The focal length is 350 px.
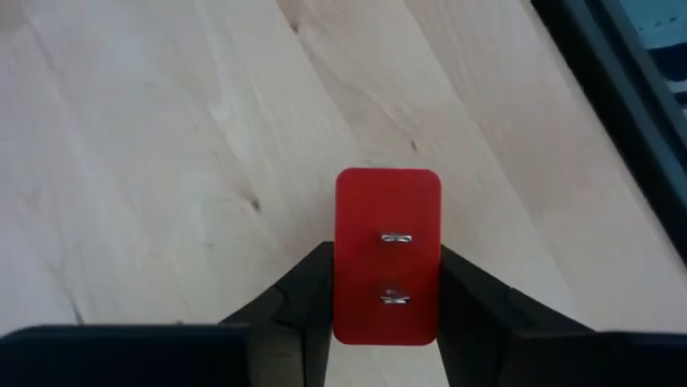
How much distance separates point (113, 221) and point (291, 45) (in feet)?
0.34

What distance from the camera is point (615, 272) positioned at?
144 mm

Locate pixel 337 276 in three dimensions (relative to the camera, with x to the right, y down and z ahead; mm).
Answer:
(-2, 20, 89)

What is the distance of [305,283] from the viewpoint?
76 millimetres

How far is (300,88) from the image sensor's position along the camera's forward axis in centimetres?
14.4

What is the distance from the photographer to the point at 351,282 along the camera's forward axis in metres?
0.09

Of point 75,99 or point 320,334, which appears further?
point 75,99

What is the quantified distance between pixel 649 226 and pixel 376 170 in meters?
0.13

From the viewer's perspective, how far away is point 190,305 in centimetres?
14.2

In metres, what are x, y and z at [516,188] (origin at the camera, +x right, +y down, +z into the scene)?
(0.071, -0.004, 0.144)

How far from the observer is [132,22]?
144 millimetres

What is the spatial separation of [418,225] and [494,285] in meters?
0.02

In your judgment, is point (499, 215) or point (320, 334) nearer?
point (320, 334)

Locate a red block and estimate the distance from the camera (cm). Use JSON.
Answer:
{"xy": [388, 255], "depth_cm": 8.9}

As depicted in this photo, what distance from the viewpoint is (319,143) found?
14.4 cm

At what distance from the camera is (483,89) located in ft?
0.48

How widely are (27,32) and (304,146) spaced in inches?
4.93
